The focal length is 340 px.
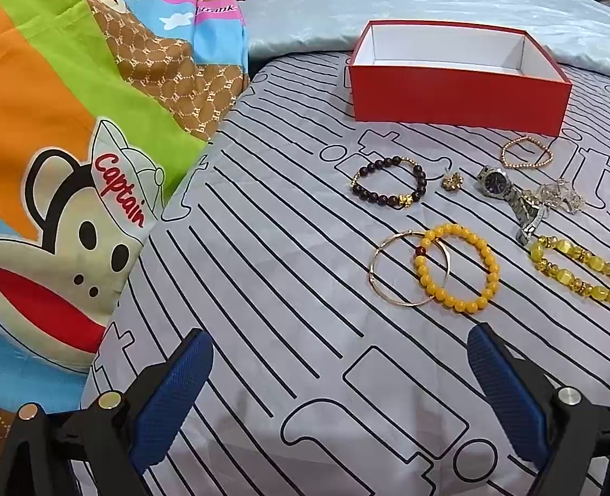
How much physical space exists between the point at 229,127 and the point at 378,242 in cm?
24.3

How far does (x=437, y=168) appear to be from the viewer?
0.272 m

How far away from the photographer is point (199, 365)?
4.21 inches

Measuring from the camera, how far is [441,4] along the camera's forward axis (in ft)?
1.640

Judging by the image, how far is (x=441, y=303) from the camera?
0.662 ft

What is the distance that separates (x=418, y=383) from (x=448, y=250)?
98mm

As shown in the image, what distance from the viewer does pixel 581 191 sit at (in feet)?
0.731

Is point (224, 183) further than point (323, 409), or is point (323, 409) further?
point (224, 183)

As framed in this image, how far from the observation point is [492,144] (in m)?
0.276

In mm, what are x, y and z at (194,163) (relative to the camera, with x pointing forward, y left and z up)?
(353, 125, 92)

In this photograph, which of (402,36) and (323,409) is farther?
(402,36)

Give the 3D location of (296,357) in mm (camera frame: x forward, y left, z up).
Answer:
(202, 6, -68)

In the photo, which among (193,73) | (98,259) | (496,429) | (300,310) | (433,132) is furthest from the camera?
(193,73)

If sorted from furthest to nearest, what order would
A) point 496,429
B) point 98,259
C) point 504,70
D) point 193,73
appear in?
1. point 193,73
2. point 504,70
3. point 98,259
4. point 496,429

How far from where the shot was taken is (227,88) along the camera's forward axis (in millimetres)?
467

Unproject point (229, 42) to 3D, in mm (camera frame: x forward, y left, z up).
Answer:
(472, 134, 336)

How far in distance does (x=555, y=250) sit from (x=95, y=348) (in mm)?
381

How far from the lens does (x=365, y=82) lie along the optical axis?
11.65 inches

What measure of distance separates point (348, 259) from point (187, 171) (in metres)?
0.239

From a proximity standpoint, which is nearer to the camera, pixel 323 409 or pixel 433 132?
pixel 323 409

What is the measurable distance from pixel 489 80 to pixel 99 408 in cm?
34.7

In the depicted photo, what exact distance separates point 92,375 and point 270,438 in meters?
0.154

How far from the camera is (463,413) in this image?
0.157 meters
